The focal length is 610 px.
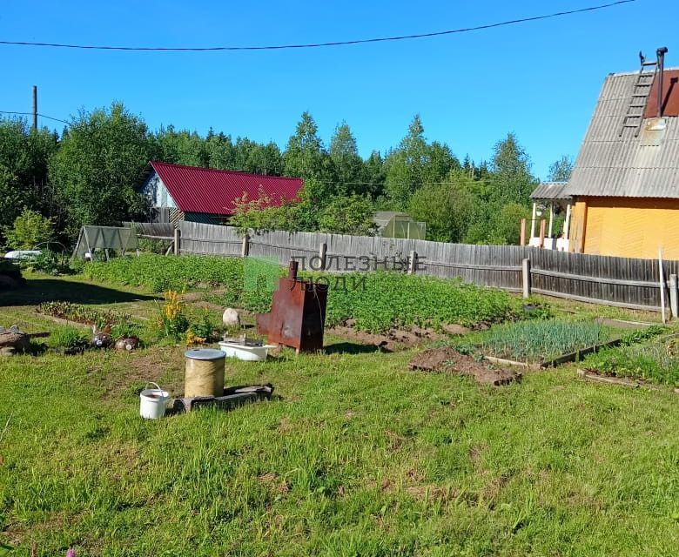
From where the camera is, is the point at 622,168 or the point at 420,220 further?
the point at 420,220

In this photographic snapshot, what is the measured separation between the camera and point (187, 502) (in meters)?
4.29

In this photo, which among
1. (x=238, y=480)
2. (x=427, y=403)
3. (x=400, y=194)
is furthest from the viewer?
(x=400, y=194)

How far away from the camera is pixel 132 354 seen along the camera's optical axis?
8.82 metres

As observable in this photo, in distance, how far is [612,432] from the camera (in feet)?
19.8

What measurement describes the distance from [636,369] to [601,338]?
2.68 metres

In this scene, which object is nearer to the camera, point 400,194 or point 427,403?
point 427,403

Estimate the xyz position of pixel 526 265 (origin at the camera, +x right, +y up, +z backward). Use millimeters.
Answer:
(5329, 360, -17438)

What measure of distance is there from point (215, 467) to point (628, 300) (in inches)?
536

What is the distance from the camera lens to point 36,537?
3.81m

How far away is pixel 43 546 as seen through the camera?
3.71 meters

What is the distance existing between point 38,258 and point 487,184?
155 feet

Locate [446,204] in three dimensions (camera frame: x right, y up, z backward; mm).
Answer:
(5977, 4123, -34250)

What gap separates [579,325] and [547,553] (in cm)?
759

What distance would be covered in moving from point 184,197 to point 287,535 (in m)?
29.1

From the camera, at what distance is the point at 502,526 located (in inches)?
165

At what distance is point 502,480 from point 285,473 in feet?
5.68

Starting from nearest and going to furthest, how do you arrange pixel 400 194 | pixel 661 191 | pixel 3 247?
pixel 661 191 < pixel 3 247 < pixel 400 194

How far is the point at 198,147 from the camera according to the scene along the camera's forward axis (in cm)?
6425

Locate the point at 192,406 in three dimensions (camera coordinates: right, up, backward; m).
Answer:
(-1.48, -1.29, -6.16)

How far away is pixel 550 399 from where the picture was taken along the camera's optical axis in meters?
7.11

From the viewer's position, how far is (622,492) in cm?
471
